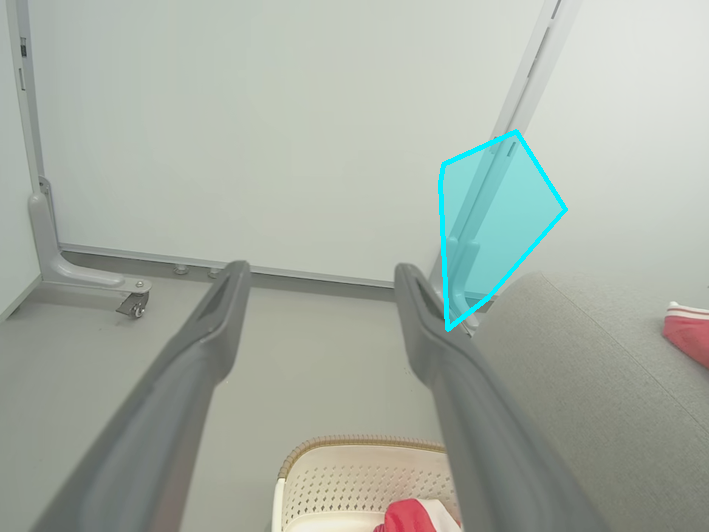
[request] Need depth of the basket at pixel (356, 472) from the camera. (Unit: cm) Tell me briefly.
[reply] Roughly 51.4 centimeters from the viewpoint.
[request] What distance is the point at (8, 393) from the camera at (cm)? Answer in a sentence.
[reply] The depth is 53.5 centimeters.
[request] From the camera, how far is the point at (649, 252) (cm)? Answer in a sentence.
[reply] It's 116.1 centimeters away.
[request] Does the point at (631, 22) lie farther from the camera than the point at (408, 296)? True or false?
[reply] True
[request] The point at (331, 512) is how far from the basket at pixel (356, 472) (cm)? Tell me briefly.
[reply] ~7.8 centimeters
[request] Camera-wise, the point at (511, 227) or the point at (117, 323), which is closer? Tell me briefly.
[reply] the point at (117, 323)
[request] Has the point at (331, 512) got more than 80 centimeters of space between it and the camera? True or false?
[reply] False
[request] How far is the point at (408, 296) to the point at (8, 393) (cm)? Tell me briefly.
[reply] approx 77.3 centimeters
